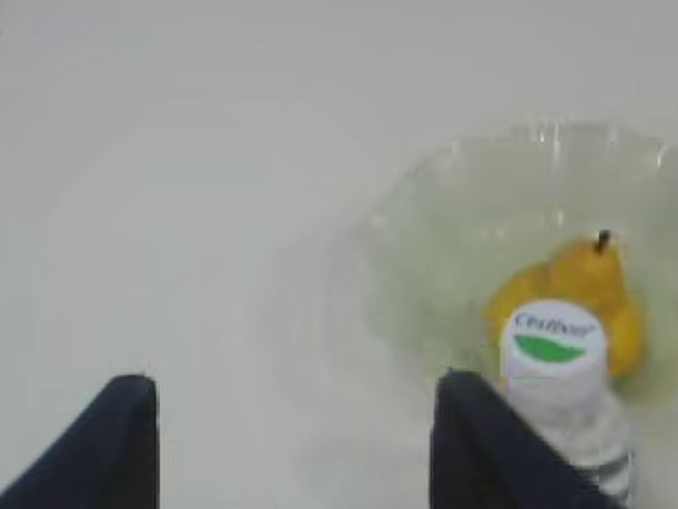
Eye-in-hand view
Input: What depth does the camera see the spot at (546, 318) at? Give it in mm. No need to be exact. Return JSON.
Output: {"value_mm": 301}
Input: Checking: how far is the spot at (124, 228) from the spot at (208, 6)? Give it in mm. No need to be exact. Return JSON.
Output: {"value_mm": 326}
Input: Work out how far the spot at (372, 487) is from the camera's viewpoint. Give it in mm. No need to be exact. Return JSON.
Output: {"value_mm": 470}
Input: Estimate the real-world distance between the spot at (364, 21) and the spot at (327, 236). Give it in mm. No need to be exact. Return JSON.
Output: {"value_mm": 285}
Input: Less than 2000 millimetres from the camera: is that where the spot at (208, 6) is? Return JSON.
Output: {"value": true}
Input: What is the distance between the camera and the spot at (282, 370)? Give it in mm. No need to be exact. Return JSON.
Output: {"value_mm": 533}
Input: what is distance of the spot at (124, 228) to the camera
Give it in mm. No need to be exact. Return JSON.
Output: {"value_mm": 649}
